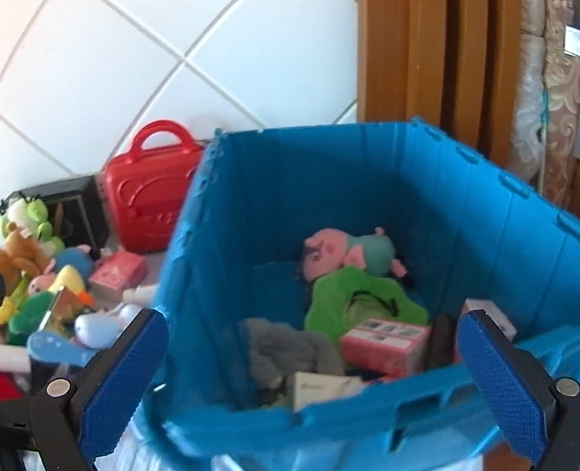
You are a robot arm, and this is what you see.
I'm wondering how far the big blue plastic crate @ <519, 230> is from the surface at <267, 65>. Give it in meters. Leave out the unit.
0.683
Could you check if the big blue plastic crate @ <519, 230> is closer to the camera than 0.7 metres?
Yes
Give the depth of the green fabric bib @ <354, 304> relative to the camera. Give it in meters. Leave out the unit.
0.575
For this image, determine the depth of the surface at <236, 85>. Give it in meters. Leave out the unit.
0.798
